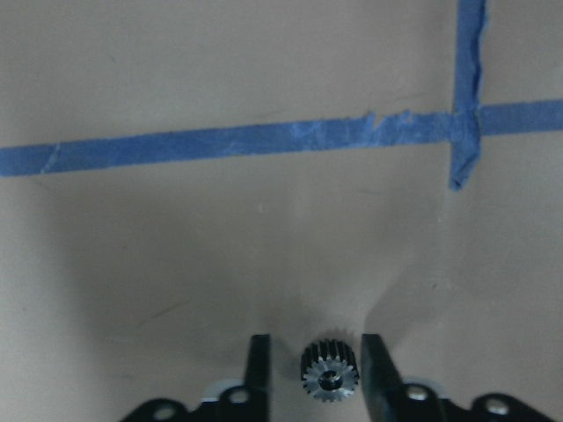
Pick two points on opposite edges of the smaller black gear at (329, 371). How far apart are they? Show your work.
Actual size ≈ 2.2 cm
Edges: (329, 340), (329, 401)
Apparent size = 401 − 340 = 61 px
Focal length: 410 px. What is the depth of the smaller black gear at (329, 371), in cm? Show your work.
Distance = focal length × actual size ÷ apparent size = 410 × 2.2 ÷ 61 = 14.8 cm
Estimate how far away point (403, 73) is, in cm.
12.9
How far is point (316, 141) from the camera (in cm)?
13.6
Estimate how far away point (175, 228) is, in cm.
14.6
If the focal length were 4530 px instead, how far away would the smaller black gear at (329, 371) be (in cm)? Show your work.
Distance = focal length × actual size ÷ apparent size = 4530 × 2.2 ÷ 61 = 163.4 cm
